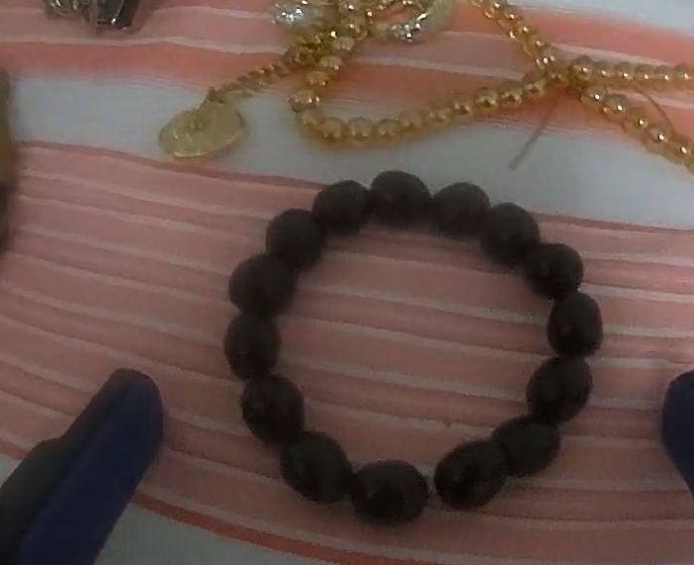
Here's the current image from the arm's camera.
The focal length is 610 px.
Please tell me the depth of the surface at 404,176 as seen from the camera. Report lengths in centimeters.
Around 13.4 cm.
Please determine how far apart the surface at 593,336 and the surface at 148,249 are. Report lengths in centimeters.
Approximately 9.9 cm.
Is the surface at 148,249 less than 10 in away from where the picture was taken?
Yep.
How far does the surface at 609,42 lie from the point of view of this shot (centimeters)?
Close to 16.0 cm.
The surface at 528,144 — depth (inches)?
Roughly 5.6 in from the viewpoint.
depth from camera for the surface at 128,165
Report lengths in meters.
Depth: 0.150 m.
